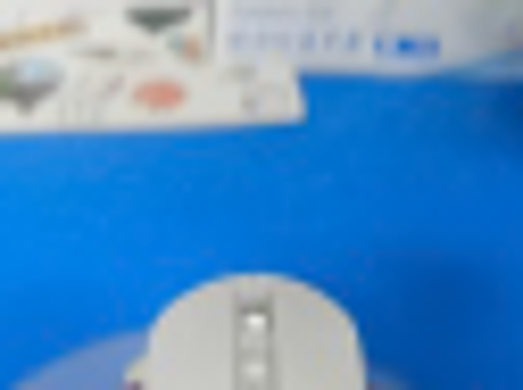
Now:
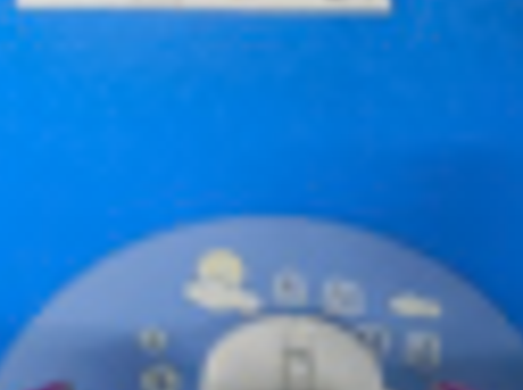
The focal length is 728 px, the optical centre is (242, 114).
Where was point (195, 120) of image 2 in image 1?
[120, 235]
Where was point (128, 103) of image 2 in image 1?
[57, 222]
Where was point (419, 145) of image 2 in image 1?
[337, 245]
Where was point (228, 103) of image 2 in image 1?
[152, 218]
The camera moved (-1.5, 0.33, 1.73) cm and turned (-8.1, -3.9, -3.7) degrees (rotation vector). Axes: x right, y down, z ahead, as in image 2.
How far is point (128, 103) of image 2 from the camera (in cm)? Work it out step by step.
In image 1: (57, 222)
Lens distortion: too large to triangulate
Depth by eye ≈ 34.4 cm
